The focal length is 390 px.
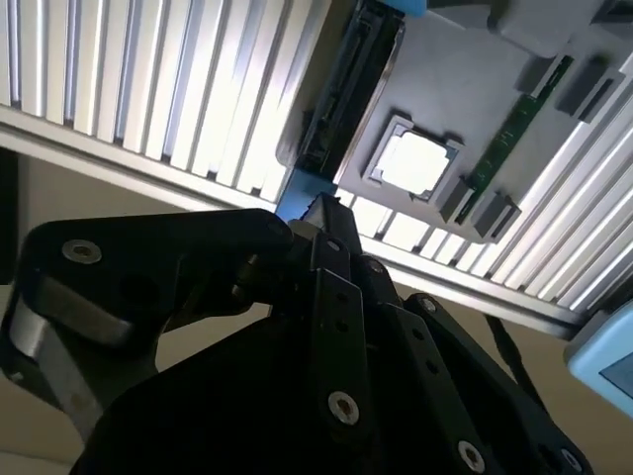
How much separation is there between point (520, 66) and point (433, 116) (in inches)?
2.60

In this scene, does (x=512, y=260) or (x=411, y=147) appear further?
(x=512, y=260)

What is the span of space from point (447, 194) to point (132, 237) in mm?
288

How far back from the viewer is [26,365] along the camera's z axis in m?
0.075

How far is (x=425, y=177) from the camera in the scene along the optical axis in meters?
0.312

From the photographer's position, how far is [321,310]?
0.086m

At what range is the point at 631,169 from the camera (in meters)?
0.315

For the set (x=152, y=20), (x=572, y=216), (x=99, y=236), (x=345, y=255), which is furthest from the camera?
(x=572, y=216)

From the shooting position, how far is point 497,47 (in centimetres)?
26.9

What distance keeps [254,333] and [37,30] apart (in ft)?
1.089

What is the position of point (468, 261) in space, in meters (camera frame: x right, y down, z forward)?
(0.146, 0.025, 0.371)

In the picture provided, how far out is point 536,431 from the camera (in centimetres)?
8.3

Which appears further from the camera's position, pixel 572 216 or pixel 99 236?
pixel 572 216

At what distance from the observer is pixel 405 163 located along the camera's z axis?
306mm

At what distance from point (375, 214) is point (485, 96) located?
128mm

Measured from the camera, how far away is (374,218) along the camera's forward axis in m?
0.355

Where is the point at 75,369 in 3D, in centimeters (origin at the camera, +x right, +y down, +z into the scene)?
(-4.0, 2.2, 6.4)

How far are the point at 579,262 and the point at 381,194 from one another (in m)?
0.203

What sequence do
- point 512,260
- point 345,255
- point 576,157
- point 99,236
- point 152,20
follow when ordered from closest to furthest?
point 99,236 → point 345,255 → point 152,20 → point 576,157 → point 512,260

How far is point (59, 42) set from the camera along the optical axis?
0.292 m

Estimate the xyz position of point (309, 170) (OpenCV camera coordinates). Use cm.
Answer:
(-0.2, -2.7, 16.6)

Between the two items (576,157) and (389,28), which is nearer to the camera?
(389,28)

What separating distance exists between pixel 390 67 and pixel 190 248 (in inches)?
4.22
